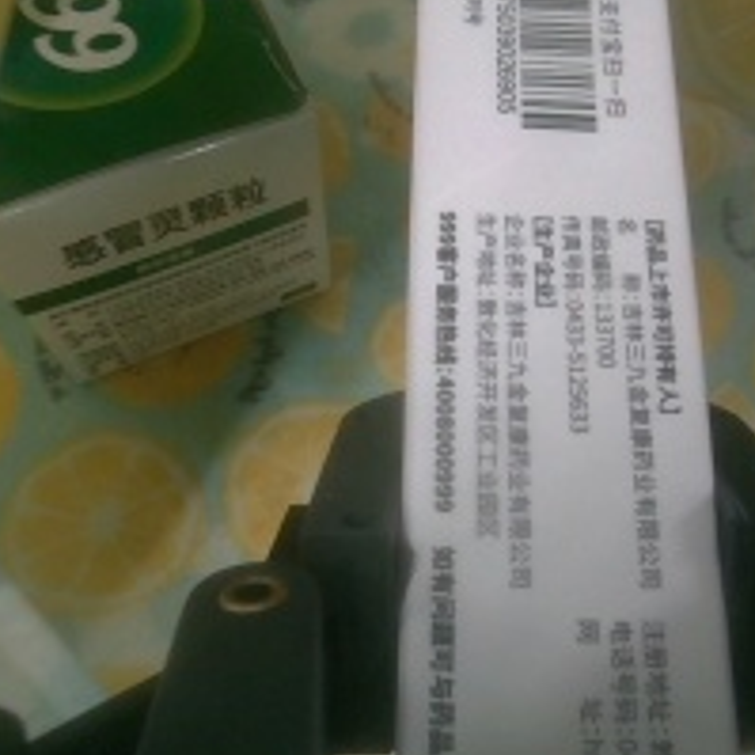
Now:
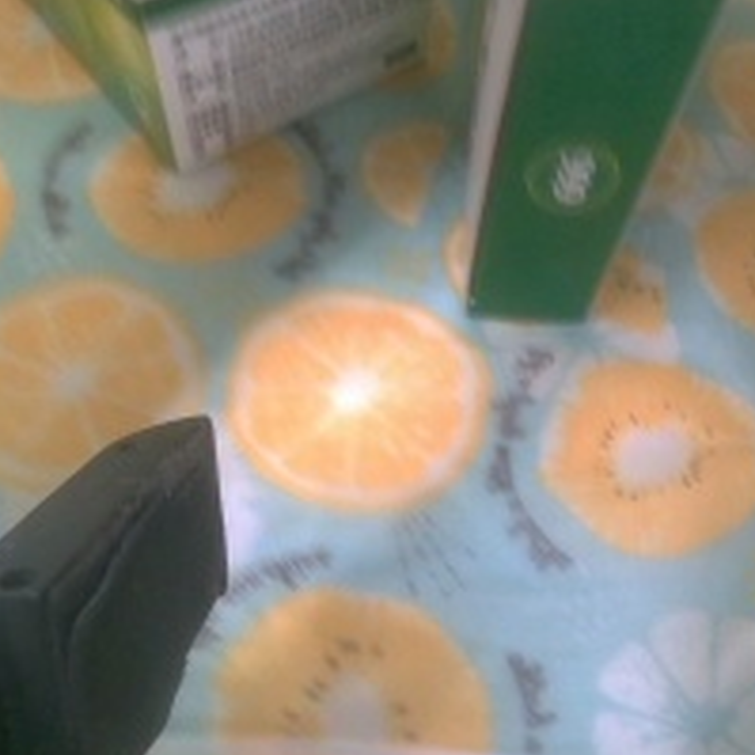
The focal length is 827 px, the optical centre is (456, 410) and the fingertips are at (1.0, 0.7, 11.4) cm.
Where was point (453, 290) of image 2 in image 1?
[382, 378]
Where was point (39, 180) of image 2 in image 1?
[31, 352]
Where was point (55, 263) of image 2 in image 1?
[61, 422]
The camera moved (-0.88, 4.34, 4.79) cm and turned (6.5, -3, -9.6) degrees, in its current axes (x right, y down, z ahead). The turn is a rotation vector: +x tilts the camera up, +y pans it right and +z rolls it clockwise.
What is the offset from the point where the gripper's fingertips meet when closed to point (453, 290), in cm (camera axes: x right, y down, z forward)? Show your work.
In image 1: (382, 378)
Lens distortion: small
Corrected for the turn = (382, 378) rotated by (-6.5, 3, 9.6) degrees = (424, 463)
Shift in y = 463 - 290 = 173 px
Pixels from centre = 463 - 410 = 53 px
Depth = (focal length * move down - pixels from centre * move ahead) / shift = (827 * 4.34 - 53 * 4.79) / 173 = (3589.18 - 253.87) / 173 = 3335.31 / 173 = 19.3 cm
Right of the camera = (x - centre x) * depth / focal length = (453 - 456) * 19.3 / 827 = -0.1 cm
Down from the camera = (y - centre y) * depth / focal length = (290 - 410) * 19.3 / 827 = -2.8 cm
From the fingertips = (right, down, depth) - fingertips = (-0.1, -2.8, 19.3) - (1.0, 0.7, 11.4) = (-1.1, -3.5, 7.9) cm
Between the fingers? no
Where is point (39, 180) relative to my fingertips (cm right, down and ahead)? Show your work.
In image 1: (31, 352)
Lens distortion: small
Corrected for the turn = (31, 352) rotated by (-6.5, 3, 9.6) degrees = (94, 381)
Shift in y = 381 - 180 = 201 px
Pixels from centre = 381 - 410 = -29 px
Depth = (focal length * move down - pixels from centre * move ahead) / shift = (827 * 4.34 - (-29) * 4.79) / 201 = (3589.18 - (-138.91)) / 201 = 3728.09 / 201 = 18.5 cm
Right of the camera = (x - centre x) * depth / focal length = (39 - 456) * 18.5 / 827 = -9.3 cm
Down from the camera = (y - centre y) * depth / focal length = (180 - 410) * 18.5 / 827 = -5.1 cm
From the fingertips = (right, down, depth) - fingertips = (-9.3, -5.1, 18.5) - (1.0, 0.7, 11.4) = (-10.3, -5.8, 7.1) cm
Between the fingers? no
